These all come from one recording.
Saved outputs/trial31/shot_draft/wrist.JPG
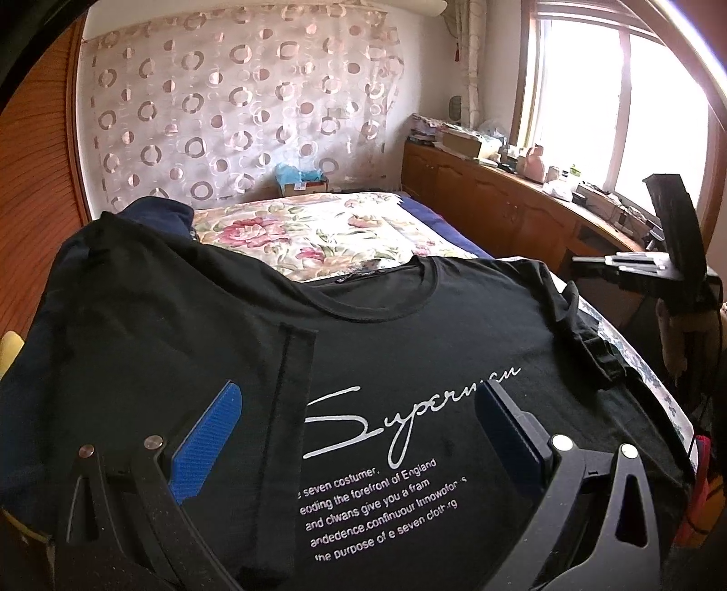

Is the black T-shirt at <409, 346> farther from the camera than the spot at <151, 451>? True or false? true
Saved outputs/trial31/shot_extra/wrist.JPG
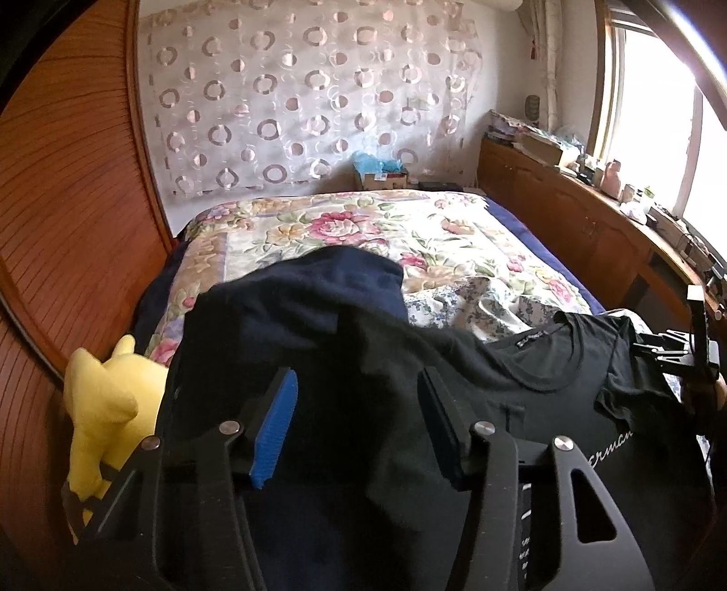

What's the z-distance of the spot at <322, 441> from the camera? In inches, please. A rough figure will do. 5
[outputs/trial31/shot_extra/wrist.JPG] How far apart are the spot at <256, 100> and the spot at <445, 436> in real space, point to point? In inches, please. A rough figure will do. 72
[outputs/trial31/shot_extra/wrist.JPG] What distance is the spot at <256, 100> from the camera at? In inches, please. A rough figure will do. 49
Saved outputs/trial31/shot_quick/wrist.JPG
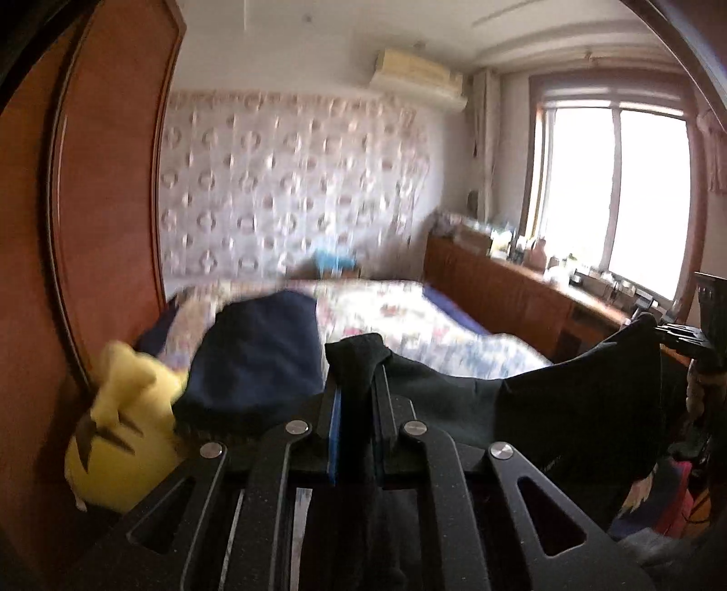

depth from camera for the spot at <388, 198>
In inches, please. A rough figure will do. 84
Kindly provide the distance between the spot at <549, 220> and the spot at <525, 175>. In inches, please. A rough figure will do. 16
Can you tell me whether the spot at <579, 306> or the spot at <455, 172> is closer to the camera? spot at <579, 306>
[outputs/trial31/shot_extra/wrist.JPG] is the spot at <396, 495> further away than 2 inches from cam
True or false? true
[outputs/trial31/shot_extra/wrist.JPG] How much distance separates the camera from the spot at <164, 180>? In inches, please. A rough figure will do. 54
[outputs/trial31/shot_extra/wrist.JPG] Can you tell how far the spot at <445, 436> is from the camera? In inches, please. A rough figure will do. 3
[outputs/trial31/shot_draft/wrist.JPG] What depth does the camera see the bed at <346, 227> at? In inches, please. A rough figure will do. 41
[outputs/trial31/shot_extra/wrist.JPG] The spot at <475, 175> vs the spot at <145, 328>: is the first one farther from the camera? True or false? true
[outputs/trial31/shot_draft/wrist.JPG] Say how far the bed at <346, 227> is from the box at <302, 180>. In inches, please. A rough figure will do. 35
